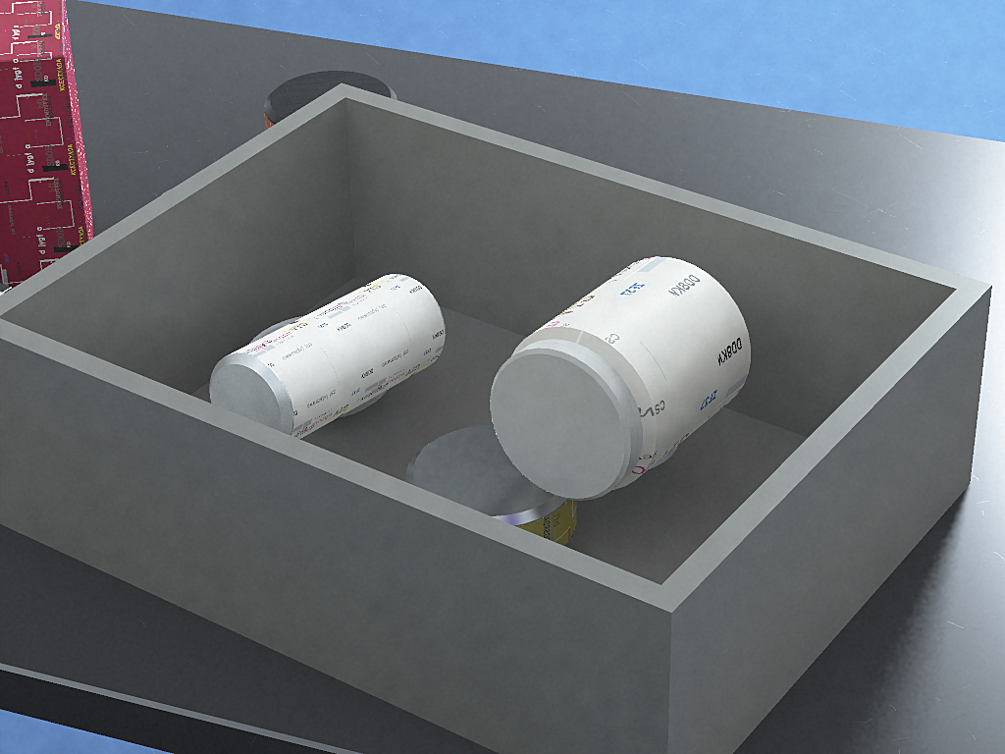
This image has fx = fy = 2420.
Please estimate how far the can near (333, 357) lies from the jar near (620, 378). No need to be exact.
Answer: 16cm
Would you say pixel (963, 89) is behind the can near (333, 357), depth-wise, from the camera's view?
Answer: Yes
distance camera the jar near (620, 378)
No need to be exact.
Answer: 112cm
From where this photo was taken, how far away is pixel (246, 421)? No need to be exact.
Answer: 109cm
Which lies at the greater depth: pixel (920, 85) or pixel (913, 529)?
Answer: Pixel (920, 85)
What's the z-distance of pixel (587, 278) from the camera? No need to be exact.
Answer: 131cm
